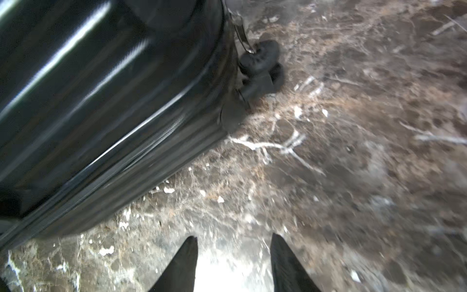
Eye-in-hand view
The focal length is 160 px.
how much do we translate the arm in the plane normal to the approach direction to target the suitcase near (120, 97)
left by 7.4 cm, up by 6.8 cm
how far in front of the tool tip is the suitcase, along the approach
approximately 4.8 cm
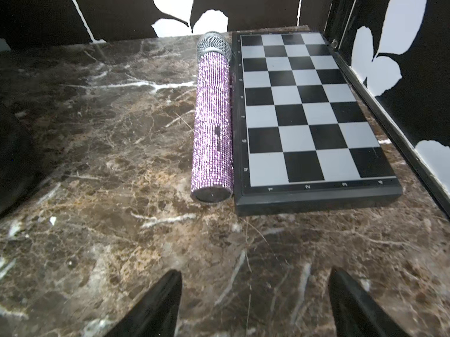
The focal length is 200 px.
how much do we translate the arm in the plane normal to the approach direction to target the purple glitter microphone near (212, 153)
left by 3.6 cm, up by 1.8 cm
how far in front of the tool tip is the purple glitter microphone, along the approach
approximately 9.9 cm
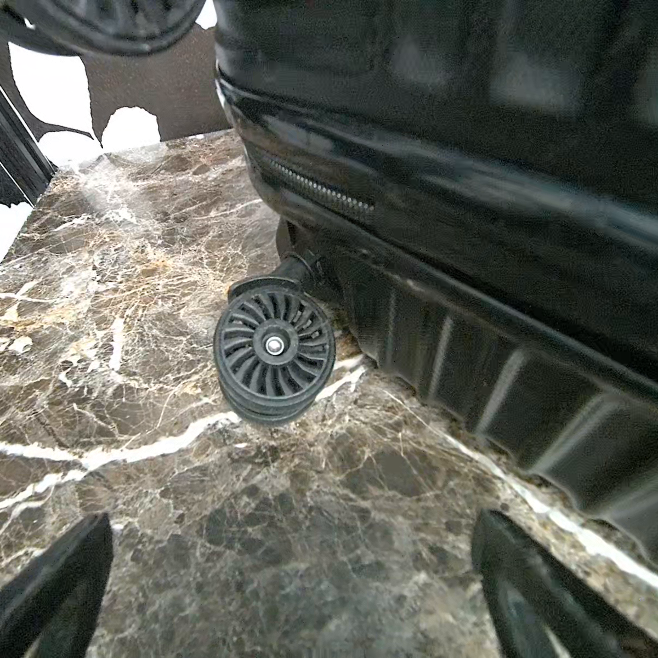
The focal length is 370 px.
how much do we translate the arm in the plane normal to the approach direction to target the wheel near (272, 341)
left by 0.7 cm, up by 0.9 cm
how far in front of the tool tip is the wheel near (272, 341), along the approach
approximately 7.7 cm
